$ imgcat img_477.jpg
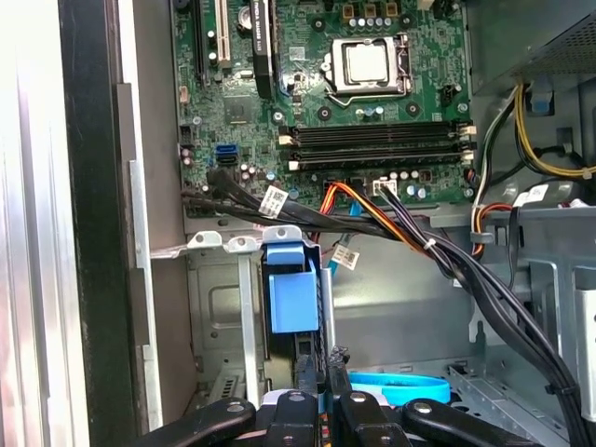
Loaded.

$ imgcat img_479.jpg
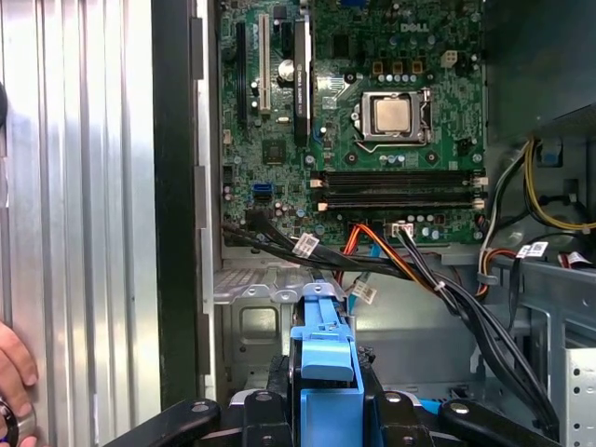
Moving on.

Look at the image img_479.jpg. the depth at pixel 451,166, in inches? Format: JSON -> {"result_in": 13.5}
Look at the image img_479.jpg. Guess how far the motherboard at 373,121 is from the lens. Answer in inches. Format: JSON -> {"result_in": 13.3}
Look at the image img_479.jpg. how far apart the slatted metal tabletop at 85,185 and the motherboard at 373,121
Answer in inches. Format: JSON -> {"result_in": 11.1}
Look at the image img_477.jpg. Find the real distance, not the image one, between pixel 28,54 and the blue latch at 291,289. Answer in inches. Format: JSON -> {"result_in": 12.7}
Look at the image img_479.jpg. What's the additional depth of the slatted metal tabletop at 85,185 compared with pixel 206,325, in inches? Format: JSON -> {"result_in": 6.5}
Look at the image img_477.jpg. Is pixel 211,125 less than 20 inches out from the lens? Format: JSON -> {"result": true}
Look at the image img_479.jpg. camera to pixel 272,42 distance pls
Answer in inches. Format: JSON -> {"result_in": 13.1}
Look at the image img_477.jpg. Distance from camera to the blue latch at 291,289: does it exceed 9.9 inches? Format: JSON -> {"result": false}
